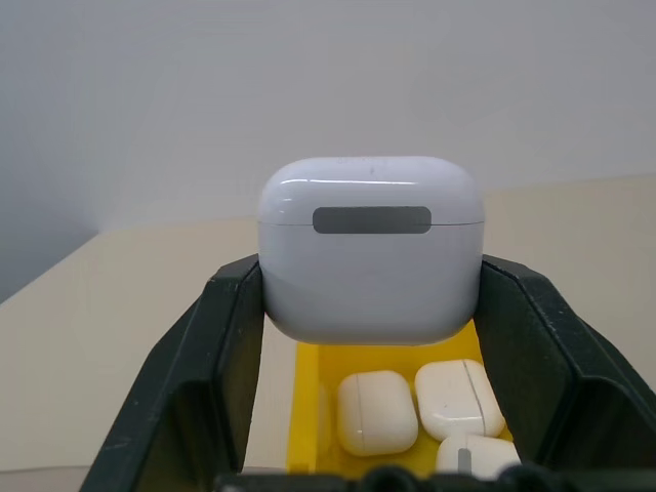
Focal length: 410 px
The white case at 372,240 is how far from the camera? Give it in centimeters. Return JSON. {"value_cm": 8.4}
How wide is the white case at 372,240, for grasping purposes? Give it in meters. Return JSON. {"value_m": 0.048}
